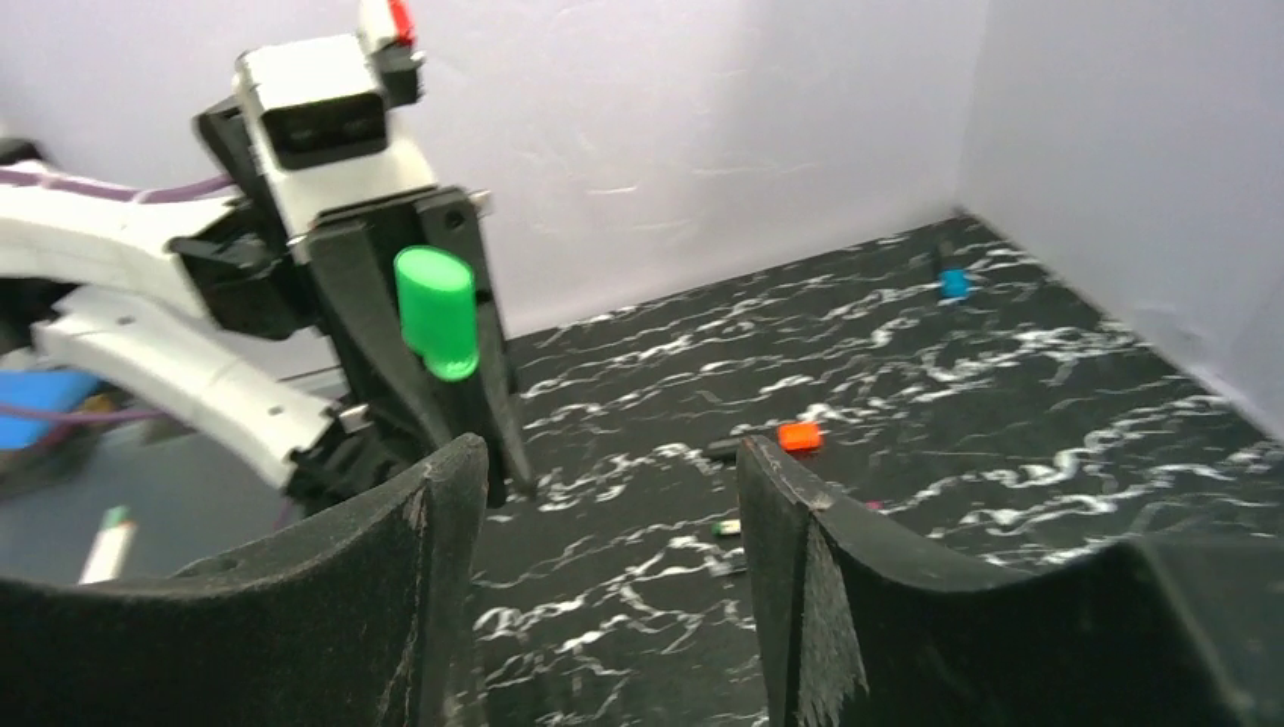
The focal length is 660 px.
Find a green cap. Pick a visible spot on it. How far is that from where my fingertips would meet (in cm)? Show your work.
Where the fingertips would meet: at (608, 448), depth ≈ 14.9 cm
Green cap: at (436, 311), depth ≈ 19.7 cm
Ahead = object depth - fingertip depth = 19.7 - 14.9 = 4.8 cm
Right of the fingertips ≈ -5.4 cm
Down from the fingertips ≈ -3.5 cm
Distance = sqrt(ahead^2 + right^2 + down^2) = sqrt(4.8^2 + (-5.4)^2 + (-3.5)^2) = 8.0 cm
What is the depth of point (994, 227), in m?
0.844
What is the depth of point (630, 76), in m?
0.691
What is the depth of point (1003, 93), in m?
0.771
